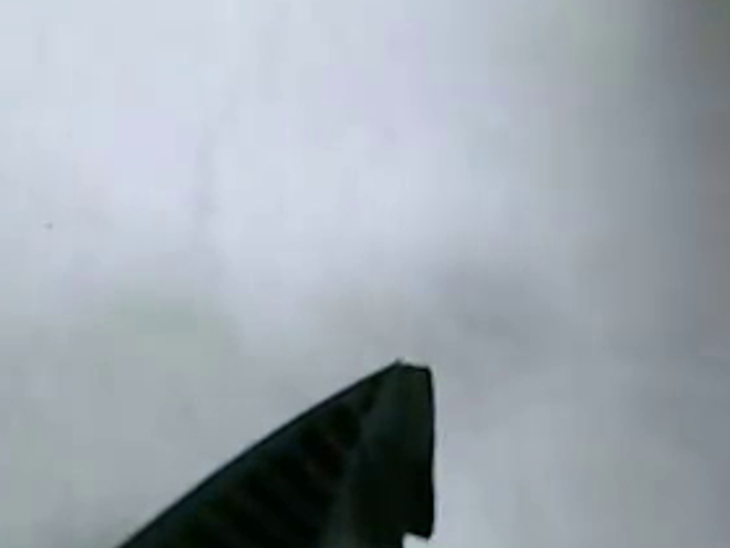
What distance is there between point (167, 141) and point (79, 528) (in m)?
0.052

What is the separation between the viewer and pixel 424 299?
0.164m

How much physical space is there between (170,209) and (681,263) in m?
0.074

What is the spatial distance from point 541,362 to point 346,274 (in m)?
0.030

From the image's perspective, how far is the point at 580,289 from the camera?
167mm

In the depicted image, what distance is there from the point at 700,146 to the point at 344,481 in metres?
0.091

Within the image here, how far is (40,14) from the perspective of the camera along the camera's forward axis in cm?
16.6

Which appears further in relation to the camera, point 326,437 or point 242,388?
point 242,388

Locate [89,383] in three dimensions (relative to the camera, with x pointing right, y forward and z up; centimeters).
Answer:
(-3.5, 15.5, -1.4)

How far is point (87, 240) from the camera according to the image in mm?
159

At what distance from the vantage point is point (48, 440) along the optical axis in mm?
153

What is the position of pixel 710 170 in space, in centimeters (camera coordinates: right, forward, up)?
(5.2, 17.5, 1.6)

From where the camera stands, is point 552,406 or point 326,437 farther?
point 552,406

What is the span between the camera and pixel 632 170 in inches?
6.81

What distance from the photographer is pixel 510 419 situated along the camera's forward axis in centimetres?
16.1

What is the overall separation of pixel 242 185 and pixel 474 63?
39mm

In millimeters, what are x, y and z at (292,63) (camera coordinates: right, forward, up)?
(-10, 170, 30)

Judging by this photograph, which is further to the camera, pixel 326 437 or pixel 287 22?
pixel 287 22

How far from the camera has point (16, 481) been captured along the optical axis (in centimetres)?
15.1

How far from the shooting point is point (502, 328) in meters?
0.164

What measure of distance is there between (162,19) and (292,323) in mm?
47
